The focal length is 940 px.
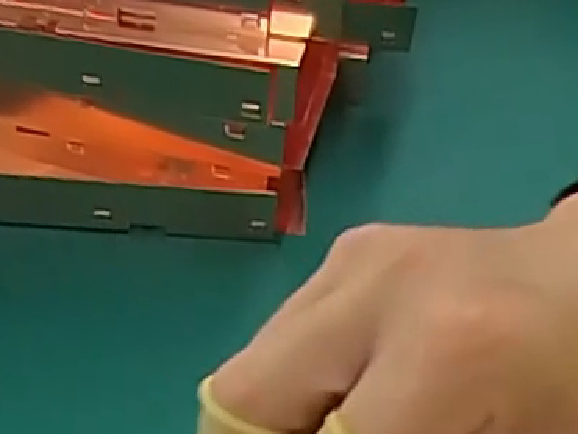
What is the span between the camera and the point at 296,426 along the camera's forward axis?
0.601 feet

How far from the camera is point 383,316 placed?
0.183 m

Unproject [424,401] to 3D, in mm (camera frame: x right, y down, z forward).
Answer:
(24, 33, 173)

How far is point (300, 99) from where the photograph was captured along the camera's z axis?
1.066ft

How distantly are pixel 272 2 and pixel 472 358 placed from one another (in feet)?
0.617

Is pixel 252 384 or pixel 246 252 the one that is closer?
pixel 252 384

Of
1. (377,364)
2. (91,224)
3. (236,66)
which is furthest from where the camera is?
(91,224)

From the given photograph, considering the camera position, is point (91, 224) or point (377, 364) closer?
point (377, 364)

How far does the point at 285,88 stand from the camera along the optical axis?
318 mm

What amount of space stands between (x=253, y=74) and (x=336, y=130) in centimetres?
10.7

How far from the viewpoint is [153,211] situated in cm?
34.0

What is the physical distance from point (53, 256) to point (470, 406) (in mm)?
210

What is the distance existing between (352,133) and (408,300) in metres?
0.245

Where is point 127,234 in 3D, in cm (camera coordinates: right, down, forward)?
(-6.0, 0.7, 34.7)

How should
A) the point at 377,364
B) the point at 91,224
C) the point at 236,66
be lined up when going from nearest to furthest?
the point at 377,364, the point at 236,66, the point at 91,224

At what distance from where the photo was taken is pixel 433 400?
0.173 m

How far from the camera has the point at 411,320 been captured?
0.180m

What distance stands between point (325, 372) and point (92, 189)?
17.6 centimetres

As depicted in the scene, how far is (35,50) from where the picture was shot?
318mm

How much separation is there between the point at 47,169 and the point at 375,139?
0.153 m

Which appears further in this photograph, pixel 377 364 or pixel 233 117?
pixel 233 117

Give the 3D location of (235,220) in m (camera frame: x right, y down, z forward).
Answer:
(-0.020, 0.001, 0.343)

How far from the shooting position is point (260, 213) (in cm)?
34.0
